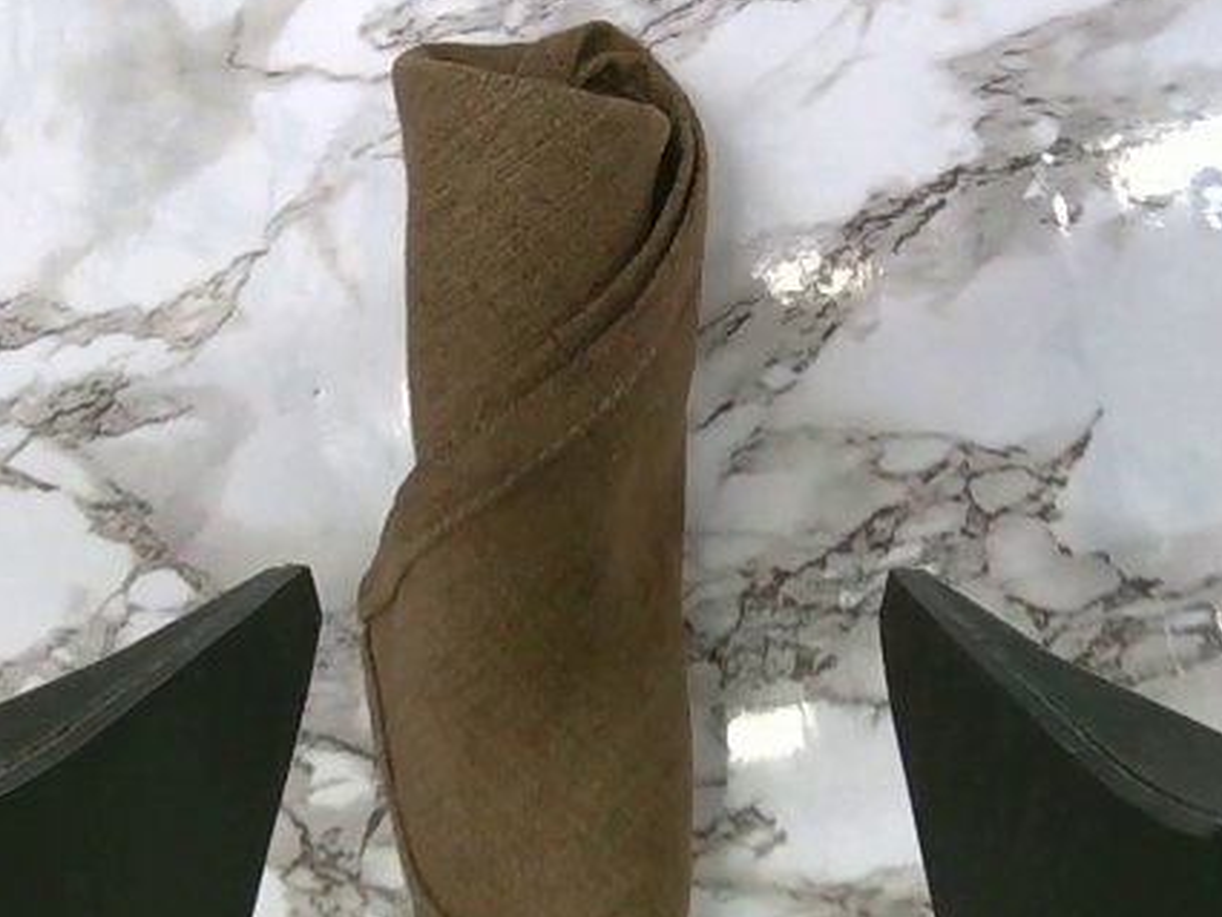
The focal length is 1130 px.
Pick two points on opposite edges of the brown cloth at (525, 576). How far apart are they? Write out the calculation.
Actual size ≈ 5.9 cm
Edge pixels: (370, 573), (680, 580)
Apparent size = √((680 − 370)² + (580 − 573)²) = 310 px
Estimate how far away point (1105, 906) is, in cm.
8.0
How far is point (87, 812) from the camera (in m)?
0.090
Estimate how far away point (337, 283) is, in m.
0.242
